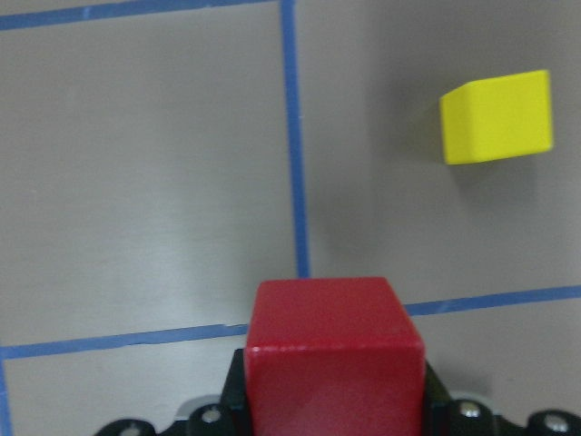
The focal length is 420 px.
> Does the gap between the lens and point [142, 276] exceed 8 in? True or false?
True
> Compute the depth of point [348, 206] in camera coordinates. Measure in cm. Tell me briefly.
Point [348, 206] appears at a camera distance of 31.1 cm.
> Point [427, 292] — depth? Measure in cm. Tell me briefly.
From where the picture was taken, point [427, 292] is about 31.9 cm away.
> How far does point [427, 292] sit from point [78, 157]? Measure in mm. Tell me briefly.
Measured in 3D, the distance from point [78, 157] to point [427, 292] is 275 mm.
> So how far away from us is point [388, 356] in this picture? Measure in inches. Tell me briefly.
The distance between the lens and point [388, 356] is 4.6 in.
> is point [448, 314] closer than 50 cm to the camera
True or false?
True
